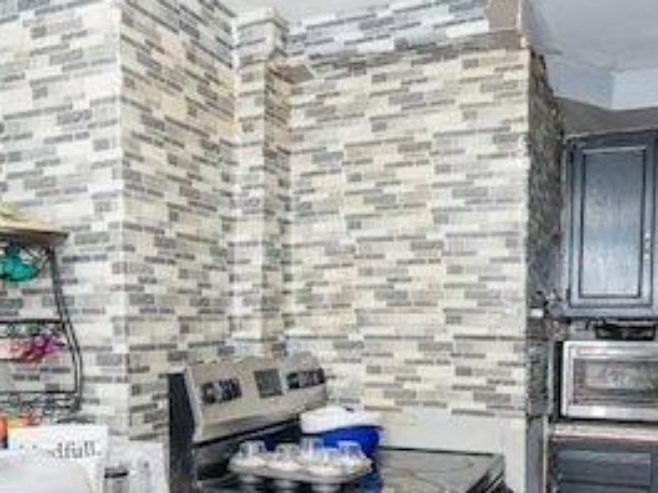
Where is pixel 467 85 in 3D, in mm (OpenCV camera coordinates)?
(400, -452, 2275)

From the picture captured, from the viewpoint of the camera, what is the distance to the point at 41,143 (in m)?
1.85

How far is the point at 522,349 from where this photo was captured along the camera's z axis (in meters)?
2.16

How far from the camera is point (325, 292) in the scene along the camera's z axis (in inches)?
93.5

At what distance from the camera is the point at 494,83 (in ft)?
7.38

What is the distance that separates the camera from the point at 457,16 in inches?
85.8

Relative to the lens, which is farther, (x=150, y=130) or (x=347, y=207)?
(x=347, y=207)

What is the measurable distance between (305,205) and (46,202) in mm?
854

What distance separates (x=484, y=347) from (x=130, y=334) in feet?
3.41

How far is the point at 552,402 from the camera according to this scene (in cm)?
294

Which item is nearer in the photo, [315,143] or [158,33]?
[158,33]

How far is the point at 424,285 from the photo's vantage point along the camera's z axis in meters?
2.27

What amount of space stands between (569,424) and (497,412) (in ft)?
3.05

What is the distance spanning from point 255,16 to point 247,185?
49 cm

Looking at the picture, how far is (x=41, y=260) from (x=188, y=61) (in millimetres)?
672

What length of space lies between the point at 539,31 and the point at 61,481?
1.98 metres

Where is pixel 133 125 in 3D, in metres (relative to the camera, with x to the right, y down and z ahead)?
(-0.47, -0.28, 1.81)

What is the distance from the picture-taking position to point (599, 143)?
3176mm

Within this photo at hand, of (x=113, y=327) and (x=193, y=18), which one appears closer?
(x=113, y=327)

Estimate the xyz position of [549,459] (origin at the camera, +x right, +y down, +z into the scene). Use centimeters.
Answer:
(83, 81, 272)

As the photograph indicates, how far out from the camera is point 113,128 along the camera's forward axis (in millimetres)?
1773
